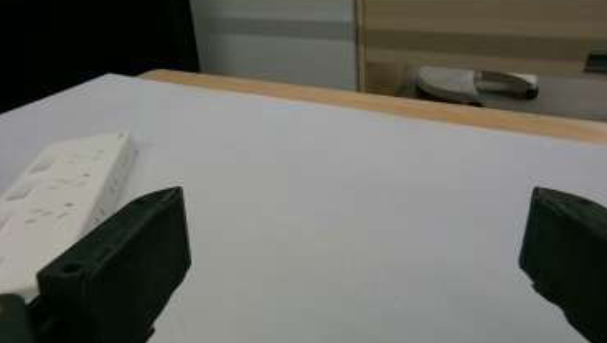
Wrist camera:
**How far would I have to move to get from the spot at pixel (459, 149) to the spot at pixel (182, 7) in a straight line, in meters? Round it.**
1.4

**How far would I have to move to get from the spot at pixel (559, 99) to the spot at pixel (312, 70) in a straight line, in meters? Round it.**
1.1

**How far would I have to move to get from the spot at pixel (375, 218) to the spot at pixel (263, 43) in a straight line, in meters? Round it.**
1.5

